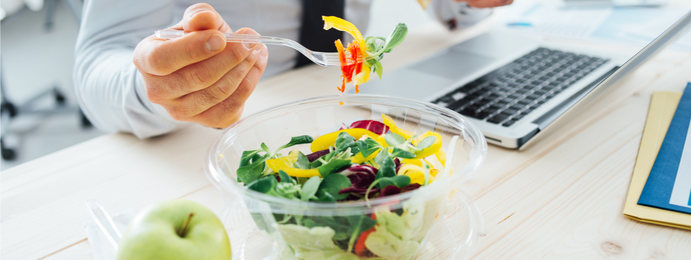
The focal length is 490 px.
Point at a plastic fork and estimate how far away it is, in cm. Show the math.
Location: (273, 40)
Edge pixels: (155, 31), (369, 59)
Apparent size = √((369 - 155)² + (59 - 31)²) = 216 px
Real size ≈ 15.8 cm
Distance = focal length · real size / apparent size = 490 · 15.8 / 216 = 35.8 cm
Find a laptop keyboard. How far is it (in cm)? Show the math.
Location: (519, 85)
Edge pixels: (435, 103), (604, 59)
Apparent size = √((604 - 435)² + (103 - 59)²) = 175 px
Real size ≈ 18.0 cm
Distance = focal length · real size / apparent size = 490 · 18.0 / 175 = 50.4 cm
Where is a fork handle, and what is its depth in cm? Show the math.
Location: (230, 38)
Edge pixels: (155, 32), (296, 42)
Apparent size = √((296 - 155)² + (42 - 32)²) = 141 px
Real size ≈ 10.1 cm
Distance = focal length · real size / apparent size = 490 · 10.1 / 141 = 35.1 cm
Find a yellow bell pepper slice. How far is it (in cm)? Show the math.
Location: (334, 135)
Edge pixels: (310, 146), (375, 134)
Apparent size = √((375 - 310)² + (146 - 134)²) = 66 px
Real size ≈ 4.6 cm
Distance = focal length · real size / apparent size = 490 · 4.6 / 66 = 34.2 cm
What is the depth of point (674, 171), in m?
0.366
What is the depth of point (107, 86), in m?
0.531
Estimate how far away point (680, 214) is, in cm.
32.6
